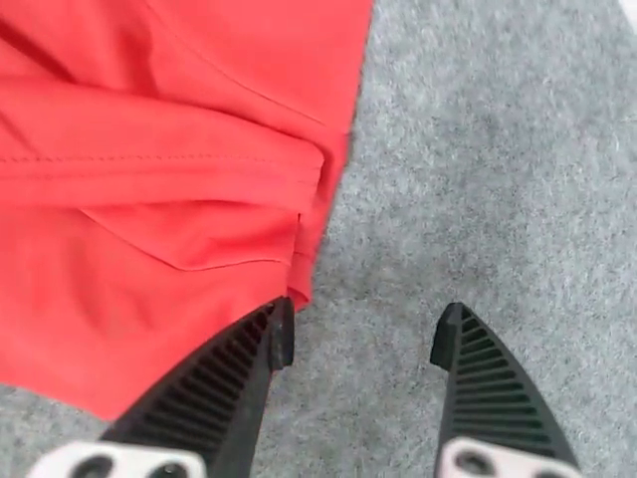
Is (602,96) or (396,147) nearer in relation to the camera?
(396,147)

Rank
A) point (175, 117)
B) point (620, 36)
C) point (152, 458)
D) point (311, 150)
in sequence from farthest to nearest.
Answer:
point (620, 36), point (311, 150), point (175, 117), point (152, 458)

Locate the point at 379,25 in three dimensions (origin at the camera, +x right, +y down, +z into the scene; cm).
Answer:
(2.1, -8.9, 18.7)

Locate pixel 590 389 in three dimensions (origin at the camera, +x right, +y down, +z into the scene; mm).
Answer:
(145, 83, 249)

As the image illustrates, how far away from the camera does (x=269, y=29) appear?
0.17m

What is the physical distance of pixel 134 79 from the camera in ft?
0.52

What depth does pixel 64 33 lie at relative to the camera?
0.499ft

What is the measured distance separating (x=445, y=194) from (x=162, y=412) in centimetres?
15.8

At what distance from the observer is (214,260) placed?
0.16 meters

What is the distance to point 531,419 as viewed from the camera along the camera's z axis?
8.5cm

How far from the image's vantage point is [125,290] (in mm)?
155

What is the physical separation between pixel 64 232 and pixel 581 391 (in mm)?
261

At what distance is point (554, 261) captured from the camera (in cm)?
22.9

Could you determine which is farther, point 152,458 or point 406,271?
point 406,271

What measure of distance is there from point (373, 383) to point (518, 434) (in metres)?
0.13

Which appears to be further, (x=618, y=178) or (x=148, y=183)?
(x=618, y=178)

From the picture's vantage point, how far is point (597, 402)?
0.25 m

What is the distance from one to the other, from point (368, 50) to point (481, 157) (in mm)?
71

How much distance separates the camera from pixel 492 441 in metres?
0.08

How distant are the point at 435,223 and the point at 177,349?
124mm

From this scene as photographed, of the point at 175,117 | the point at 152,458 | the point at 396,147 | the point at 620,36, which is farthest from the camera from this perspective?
the point at 620,36

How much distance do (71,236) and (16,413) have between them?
78mm

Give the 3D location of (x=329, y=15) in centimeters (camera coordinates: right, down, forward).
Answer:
(0.1, -8.8, 17.6)
